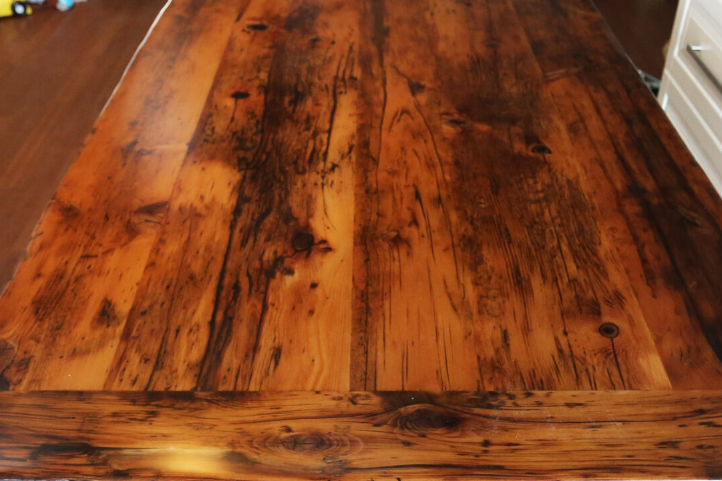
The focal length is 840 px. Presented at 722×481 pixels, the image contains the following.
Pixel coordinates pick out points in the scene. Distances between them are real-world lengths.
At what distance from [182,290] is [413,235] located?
0.30m

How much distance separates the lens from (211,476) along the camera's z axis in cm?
75

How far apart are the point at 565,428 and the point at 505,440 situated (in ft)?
0.21

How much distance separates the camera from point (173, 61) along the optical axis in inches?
62.5

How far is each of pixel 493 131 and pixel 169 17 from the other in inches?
31.4

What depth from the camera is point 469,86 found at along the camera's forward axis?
150cm

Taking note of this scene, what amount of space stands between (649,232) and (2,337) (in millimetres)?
808

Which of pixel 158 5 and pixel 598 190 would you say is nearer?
pixel 598 190

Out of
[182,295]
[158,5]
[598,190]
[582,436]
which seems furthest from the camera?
[158,5]

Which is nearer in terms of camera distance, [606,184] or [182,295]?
[182,295]

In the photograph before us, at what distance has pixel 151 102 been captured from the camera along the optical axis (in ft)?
4.71

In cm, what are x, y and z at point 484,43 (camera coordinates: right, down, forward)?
(24, -38, 167)

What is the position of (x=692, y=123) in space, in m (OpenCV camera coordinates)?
(0.91, -0.32, 2.33)

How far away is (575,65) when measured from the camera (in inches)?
62.0

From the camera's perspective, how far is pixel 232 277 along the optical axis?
3.34 feet

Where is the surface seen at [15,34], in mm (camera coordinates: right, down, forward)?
(-1543, -911, 3823)

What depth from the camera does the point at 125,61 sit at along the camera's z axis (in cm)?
351

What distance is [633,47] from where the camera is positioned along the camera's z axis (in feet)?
12.0

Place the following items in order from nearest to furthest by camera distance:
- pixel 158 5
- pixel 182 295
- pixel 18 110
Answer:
1. pixel 182 295
2. pixel 18 110
3. pixel 158 5

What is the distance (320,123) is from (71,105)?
210cm

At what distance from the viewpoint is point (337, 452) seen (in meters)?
0.78

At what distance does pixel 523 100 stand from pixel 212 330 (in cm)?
76
